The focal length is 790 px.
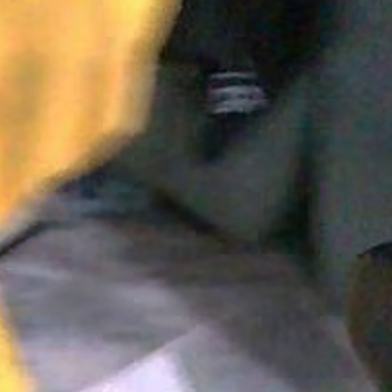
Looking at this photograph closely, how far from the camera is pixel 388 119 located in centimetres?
89.4

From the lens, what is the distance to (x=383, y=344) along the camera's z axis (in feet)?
0.33

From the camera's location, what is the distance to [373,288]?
0.336 feet

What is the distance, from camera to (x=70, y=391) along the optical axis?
97.1 centimetres

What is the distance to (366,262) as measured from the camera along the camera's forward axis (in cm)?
10.5
